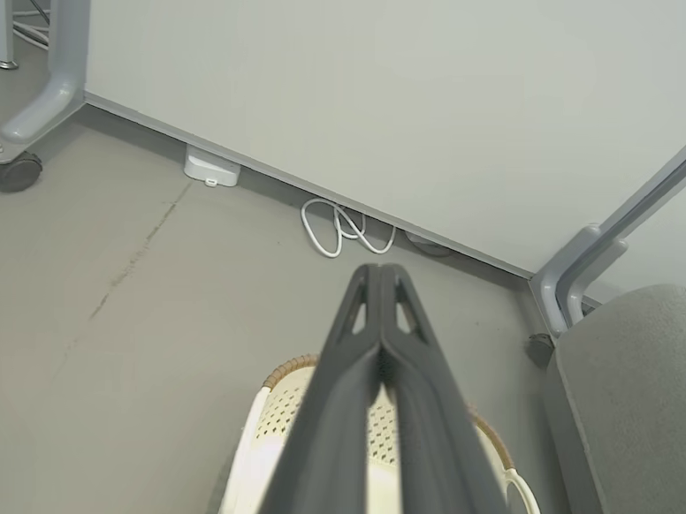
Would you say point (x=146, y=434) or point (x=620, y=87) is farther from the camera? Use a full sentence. Checking point (x=146, y=434) against point (x=620, y=87), the farther from the camera turns out to be point (x=620, y=87).
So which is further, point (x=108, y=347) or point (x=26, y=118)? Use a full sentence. Between point (x=108, y=347) and point (x=26, y=118), the one lying at greater depth is point (x=26, y=118).
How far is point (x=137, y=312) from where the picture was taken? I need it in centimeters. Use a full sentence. The camera depth at point (x=137, y=312) is 58.5 cm.
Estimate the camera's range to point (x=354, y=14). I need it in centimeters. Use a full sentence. The distance from the camera to point (x=354, y=14) comes out to 59.8 cm.
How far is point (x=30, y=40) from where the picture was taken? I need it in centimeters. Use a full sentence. The depth of point (x=30, y=40) is 87.2 cm.
